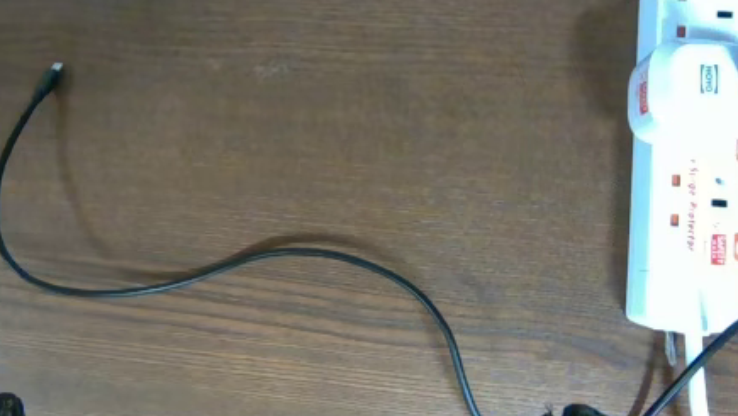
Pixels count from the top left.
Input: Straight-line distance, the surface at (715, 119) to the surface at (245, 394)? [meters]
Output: 0.30 m
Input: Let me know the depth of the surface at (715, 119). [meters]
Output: 0.30 m
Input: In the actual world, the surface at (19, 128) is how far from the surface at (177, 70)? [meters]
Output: 0.11 m
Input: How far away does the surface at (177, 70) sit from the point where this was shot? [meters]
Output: 0.36 m
